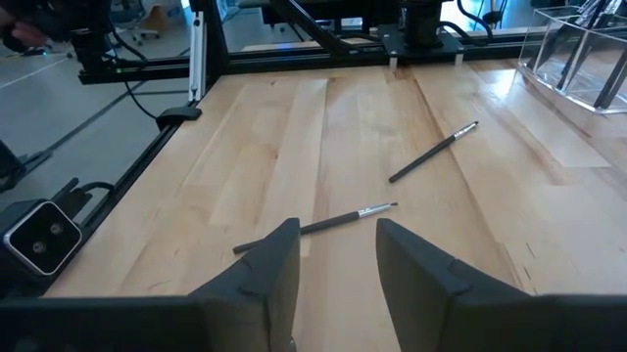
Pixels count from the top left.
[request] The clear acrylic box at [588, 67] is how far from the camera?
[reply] 39.2 centimetres
